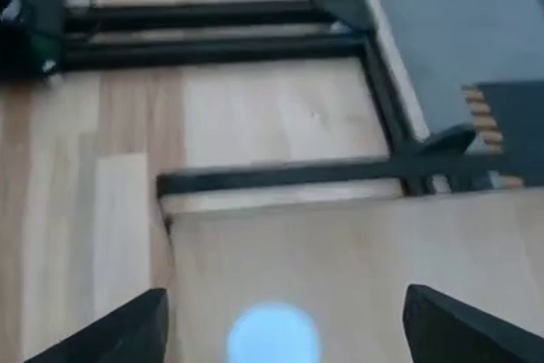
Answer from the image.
The forward offset of the white cap located at (274, 346) from the gripper's fingertips along the tool axis is 8 mm.
For a straight-on approach to the white cap located at (274, 346), shift the end effector 2 mm left and 17 mm down.
